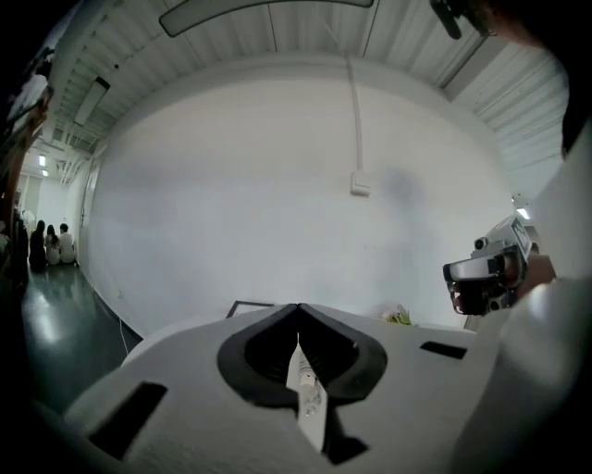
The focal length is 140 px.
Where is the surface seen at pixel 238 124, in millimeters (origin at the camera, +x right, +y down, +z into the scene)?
(-327, -621, 623)

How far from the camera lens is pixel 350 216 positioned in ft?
1.886

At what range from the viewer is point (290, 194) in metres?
0.594

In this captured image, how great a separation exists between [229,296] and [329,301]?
464 mm

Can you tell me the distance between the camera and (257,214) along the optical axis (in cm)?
60.1

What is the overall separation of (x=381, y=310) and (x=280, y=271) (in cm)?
49.9

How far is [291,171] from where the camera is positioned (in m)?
0.597

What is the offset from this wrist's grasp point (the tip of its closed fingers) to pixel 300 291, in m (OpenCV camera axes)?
(0.006, 0.187, 0.467)

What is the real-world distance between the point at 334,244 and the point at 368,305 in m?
0.320

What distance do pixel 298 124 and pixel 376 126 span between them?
16.52 inches

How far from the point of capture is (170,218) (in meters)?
0.635

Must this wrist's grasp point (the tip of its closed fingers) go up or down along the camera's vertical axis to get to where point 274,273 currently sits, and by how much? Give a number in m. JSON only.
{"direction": "down", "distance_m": 0.111}

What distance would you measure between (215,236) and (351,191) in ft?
2.157

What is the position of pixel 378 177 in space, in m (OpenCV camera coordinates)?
(0.384, -0.274, 0.572)

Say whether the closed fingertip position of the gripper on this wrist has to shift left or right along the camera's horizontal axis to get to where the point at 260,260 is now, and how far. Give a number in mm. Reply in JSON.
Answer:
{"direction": "left", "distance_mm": 168}

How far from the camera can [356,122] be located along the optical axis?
583 mm

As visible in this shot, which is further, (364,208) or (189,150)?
(189,150)

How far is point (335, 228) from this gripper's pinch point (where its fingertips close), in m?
0.499

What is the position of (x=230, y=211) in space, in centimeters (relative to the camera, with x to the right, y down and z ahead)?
(-30.8, -11.3, 61.0)

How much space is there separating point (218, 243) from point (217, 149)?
506 mm

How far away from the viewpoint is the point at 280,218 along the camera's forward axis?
59.4cm

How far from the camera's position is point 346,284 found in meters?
0.563

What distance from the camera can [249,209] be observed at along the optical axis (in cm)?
60.4
